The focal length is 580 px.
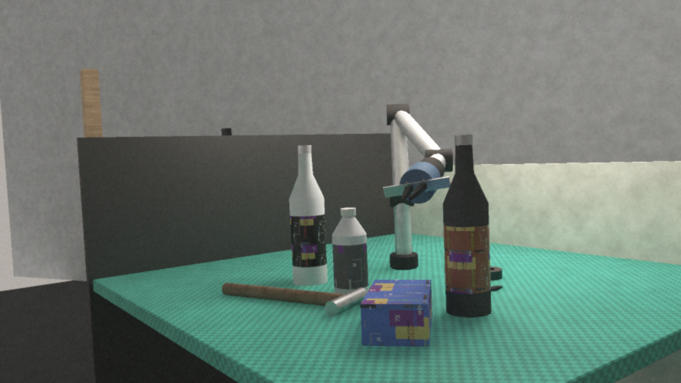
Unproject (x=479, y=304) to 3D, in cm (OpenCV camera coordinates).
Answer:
(23.0, 18.6, 95.5)

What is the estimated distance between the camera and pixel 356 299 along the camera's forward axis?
1.047 metres

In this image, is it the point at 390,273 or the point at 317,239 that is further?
the point at 390,273

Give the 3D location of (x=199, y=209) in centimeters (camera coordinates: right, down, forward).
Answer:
(-38.2, 4.8, 157.0)

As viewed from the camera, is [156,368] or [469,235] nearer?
[469,235]

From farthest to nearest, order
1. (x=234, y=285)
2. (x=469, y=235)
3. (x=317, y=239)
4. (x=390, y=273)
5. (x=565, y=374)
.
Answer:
(x=390, y=273) > (x=317, y=239) > (x=234, y=285) > (x=469, y=235) > (x=565, y=374)

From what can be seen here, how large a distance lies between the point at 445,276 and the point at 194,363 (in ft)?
2.896

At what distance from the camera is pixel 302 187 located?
4.075ft

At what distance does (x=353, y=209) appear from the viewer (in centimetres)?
114.3

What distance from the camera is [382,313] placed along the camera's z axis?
82.8 centimetres

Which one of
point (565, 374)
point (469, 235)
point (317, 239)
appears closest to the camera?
point (565, 374)

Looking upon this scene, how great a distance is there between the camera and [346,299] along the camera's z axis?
102.1 cm

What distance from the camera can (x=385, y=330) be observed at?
82.9 centimetres

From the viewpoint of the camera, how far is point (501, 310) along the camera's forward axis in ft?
3.247

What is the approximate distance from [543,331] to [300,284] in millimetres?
546

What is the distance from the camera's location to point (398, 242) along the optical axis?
54.29 inches

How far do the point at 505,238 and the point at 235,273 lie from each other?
780 millimetres

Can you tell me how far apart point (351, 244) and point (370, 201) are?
81.2 cm

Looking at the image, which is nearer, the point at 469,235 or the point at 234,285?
the point at 469,235

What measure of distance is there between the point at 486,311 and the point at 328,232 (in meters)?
0.914

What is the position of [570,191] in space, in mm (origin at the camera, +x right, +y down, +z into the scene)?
(595, -1, 1500)

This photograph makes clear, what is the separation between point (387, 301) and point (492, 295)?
33.3 cm

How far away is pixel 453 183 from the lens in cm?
97.0
